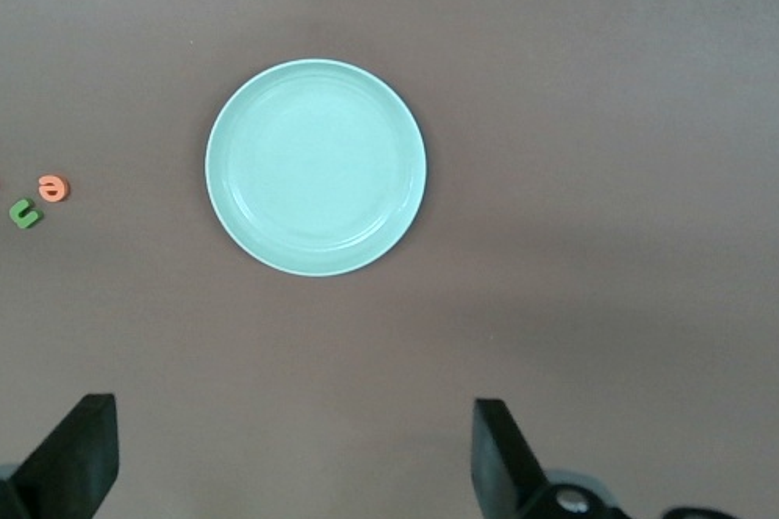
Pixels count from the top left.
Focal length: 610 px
[request] Can you tell me the distance from the gripper's fingers to the plate located at (316, 158)? Give it in inches. Format: JSON
[reply] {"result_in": 16.1}
